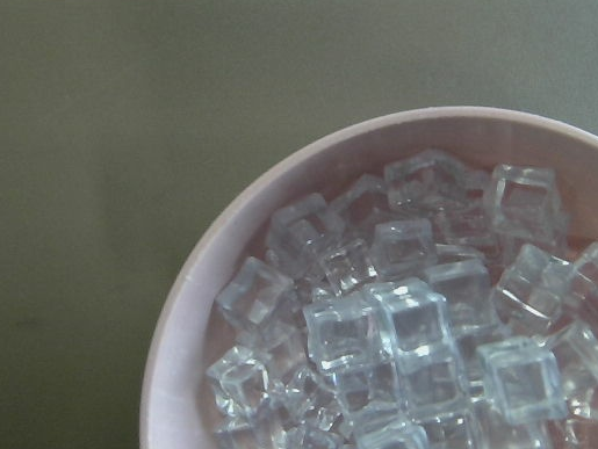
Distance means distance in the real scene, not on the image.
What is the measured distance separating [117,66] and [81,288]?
112 mm

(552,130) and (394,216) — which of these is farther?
(394,216)

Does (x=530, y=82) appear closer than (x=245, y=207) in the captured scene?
No

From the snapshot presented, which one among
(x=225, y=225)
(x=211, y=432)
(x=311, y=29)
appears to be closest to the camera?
(x=225, y=225)

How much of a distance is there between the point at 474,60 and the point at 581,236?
10.3 centimetres

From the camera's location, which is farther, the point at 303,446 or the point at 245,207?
the point at 303,446

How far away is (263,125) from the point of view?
265mm

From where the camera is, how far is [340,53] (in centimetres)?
26.5

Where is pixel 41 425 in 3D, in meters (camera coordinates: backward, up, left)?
(-0.267, -0.100, 0.128)

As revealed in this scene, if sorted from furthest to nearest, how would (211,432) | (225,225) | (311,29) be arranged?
(311,29) > (211,432) > (225,225)

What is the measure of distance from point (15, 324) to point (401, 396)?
189 mm

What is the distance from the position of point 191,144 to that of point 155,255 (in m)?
0.058

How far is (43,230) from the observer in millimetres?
264

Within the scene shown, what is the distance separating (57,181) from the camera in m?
0.264

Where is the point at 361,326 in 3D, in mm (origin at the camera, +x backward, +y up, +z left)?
(-203, -38, -23)

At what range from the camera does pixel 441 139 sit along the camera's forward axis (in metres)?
0.192

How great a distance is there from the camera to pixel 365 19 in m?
0.265

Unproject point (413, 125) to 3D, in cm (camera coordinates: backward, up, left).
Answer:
(-17.4, 3.2, -3.7)

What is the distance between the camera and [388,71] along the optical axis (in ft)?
0.872

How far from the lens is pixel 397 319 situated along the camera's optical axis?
0.602 ft

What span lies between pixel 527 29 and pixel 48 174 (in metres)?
0.249

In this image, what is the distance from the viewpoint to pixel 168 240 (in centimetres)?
26.6

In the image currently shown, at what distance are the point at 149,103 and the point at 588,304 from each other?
0.215 metres
